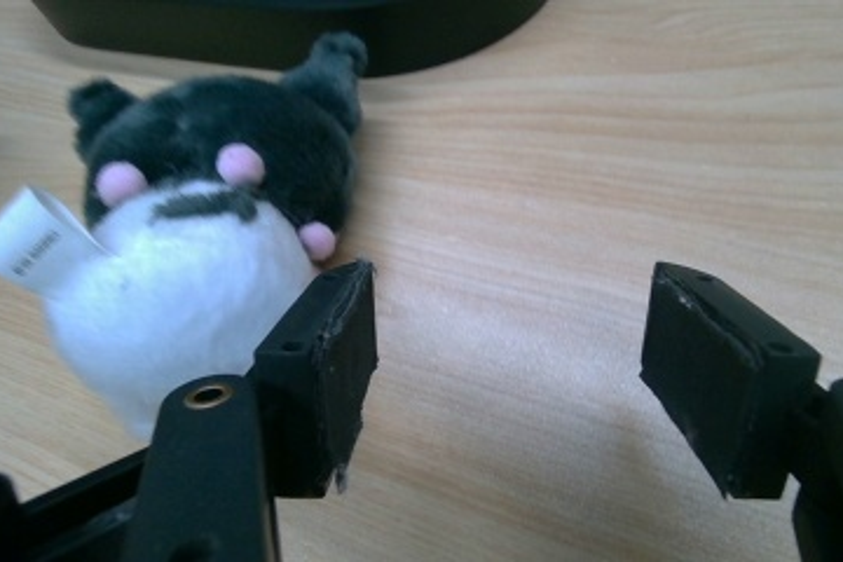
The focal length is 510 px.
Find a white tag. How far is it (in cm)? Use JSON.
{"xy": [40, 240], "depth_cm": 9.4}
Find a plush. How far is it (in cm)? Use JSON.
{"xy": [190, 223], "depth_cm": 10.5}
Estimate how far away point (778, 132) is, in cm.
16.1
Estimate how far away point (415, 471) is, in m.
0.118
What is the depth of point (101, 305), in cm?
9.4
